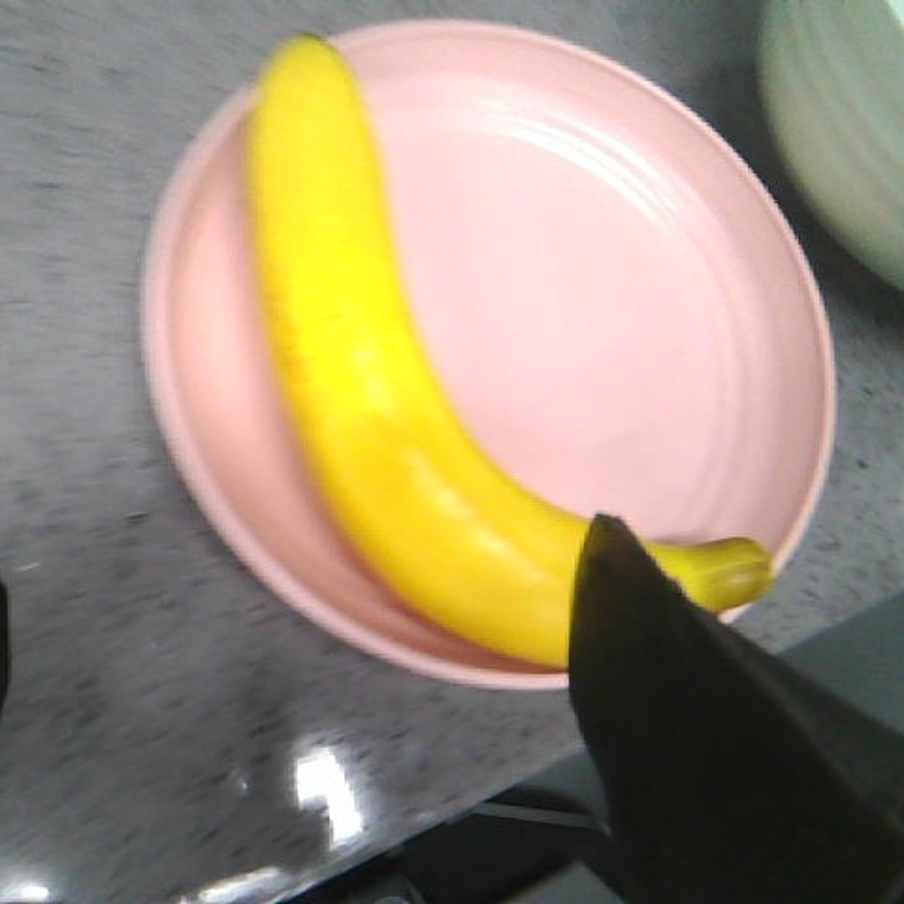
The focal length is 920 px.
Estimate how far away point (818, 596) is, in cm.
27.1
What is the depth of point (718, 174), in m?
0.29
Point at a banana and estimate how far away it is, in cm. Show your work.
Pixel: (362, 379)
Edges: (250, 119), (534, 662)
Span in the image = √((534 − 250)² + (662 − 119)²) = 613 px
True span ≈ 15.6 cm
Distance = focal length × true span ÷ span in the image = 920 × 15.6 ÷ 613 = 23.4 cm
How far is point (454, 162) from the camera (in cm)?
28.9
